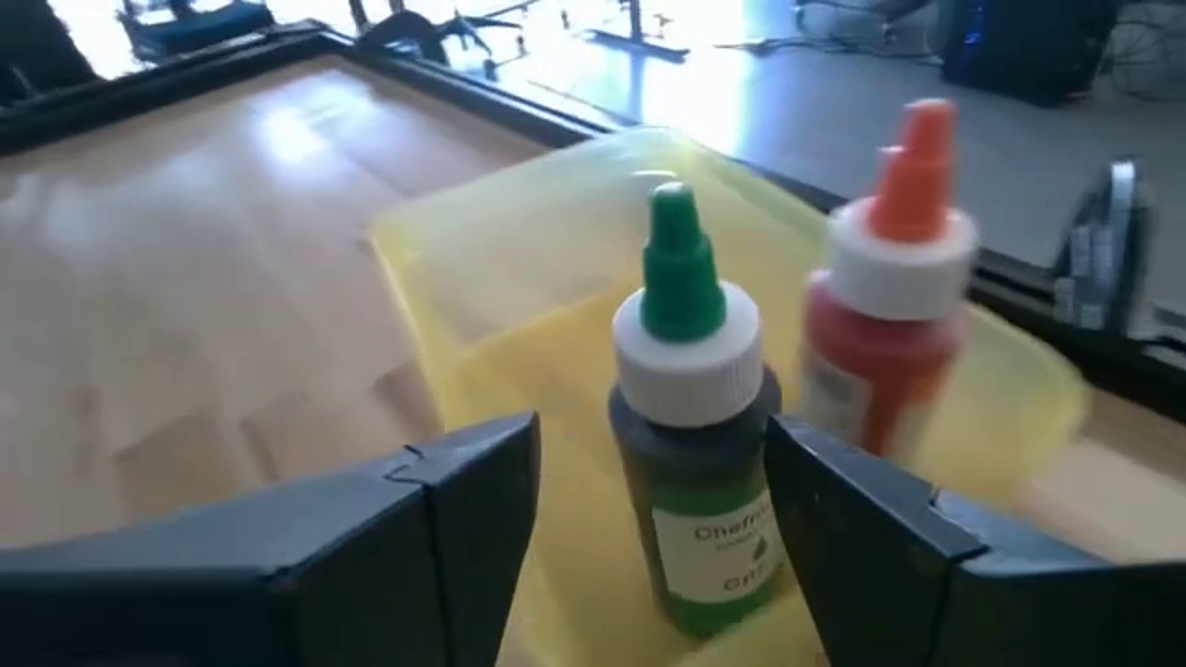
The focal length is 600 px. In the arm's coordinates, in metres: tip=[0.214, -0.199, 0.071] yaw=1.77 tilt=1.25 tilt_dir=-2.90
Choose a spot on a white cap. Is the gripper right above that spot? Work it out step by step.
White cap: at (690, 382)
Where the gripper would land: (663, 435)
Offset right in the picture ~ 0.005 m
Offset up in the picture ~ 0.000 m
Picture right, in the arm's axes = (cos(yaw), sin(yaw)) = (cos(1.77), sin(1.77)) = (-0.198, 0.980)
Picture up, in the arm's axes = (-sin(yaw), cos(yaw)) = (-0.980, -0.198)
Move = offset right * picture right + offset up * picture up = 0.005 * (-0.198, 0.980) + 0.000 * (-0.980, -0.198) = (-0.001, 0.005) m
Target = tip + move = (0.214, -0.199) + (-0.001, 0.005) = (0.213, -0.194) m
Distance to move = sqrt((-0.001)**2 + 0.005**2) = 0.005 m
Lined up (within 0.02 m)? 0.005 < 0.02, so yes
